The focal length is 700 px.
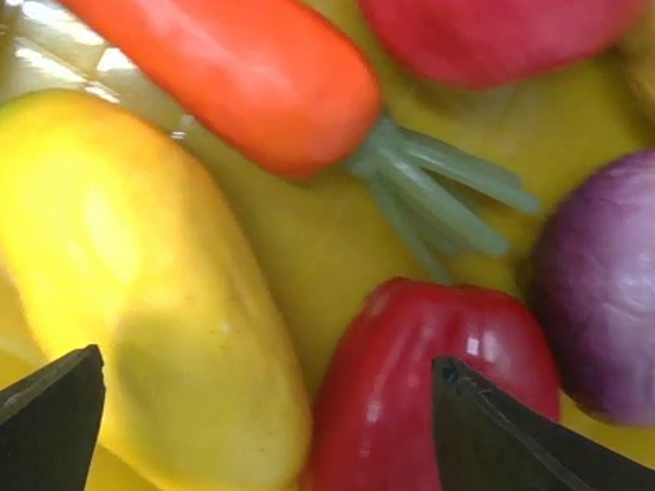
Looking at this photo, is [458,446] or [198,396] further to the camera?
[198,396]

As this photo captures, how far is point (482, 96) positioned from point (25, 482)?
6.61 inches

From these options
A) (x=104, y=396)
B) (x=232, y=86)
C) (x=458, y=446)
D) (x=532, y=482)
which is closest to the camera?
(x=532, y=482)

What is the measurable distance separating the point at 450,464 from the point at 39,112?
0.398 feet

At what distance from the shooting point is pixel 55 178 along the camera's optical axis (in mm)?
158

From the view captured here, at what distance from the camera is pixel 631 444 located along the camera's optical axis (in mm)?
225

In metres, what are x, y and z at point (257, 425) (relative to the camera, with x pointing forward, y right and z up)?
(0.167, -0.017, -0.044)

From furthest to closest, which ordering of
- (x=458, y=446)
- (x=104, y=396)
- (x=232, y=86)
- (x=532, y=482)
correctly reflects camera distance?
1. (x=232, y=86)
2. (x=104, y=396)
3. (x=458, y=446)
4. (x=532, y=482)

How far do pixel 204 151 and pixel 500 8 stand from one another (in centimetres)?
9.5

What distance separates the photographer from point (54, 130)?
0.161 meters

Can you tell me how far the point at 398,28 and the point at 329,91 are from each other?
2.2 cm

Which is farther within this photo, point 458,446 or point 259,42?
point 259,42

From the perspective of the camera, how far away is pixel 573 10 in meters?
0.151

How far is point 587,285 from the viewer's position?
0.178m

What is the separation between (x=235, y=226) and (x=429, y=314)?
5.5cm

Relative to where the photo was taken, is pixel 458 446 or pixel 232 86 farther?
pixel 232 86

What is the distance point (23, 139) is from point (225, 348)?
0.223 feet

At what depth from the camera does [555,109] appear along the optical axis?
0.223m

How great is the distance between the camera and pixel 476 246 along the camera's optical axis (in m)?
0.188

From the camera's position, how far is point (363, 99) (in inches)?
6.93

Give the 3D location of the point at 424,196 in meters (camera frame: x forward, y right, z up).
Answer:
(0.186, 0.025, 0.013)

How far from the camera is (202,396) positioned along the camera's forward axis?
0.532ft

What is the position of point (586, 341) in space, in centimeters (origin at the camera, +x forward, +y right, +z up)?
(17.9, 6.5, -2.4)
